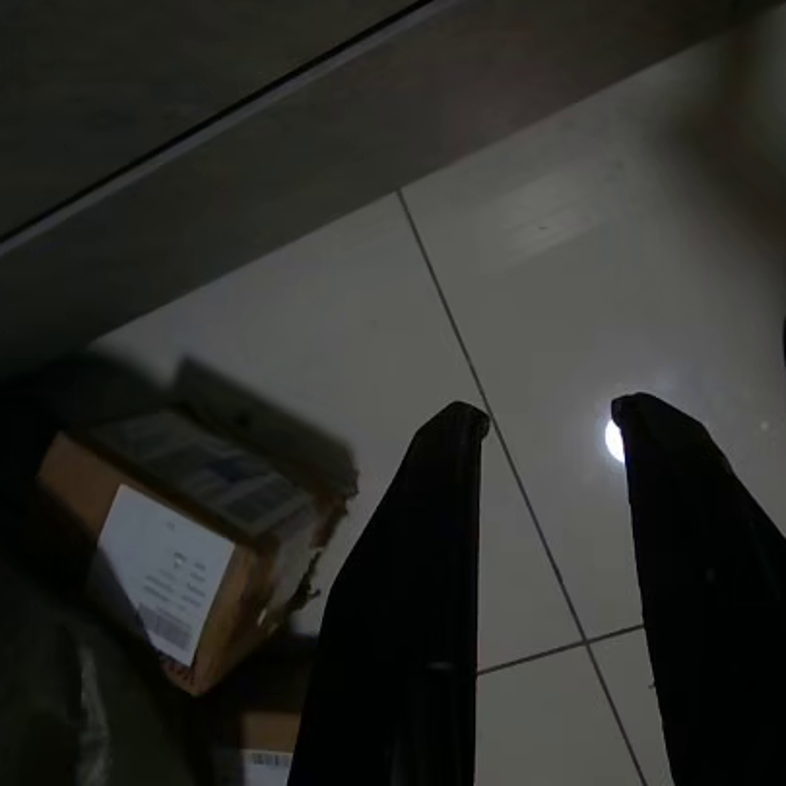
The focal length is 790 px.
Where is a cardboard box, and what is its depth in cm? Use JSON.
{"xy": [208, 538], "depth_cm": 56.7}
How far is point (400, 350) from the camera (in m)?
0.714
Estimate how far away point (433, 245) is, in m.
0.695
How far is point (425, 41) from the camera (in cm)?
35.1
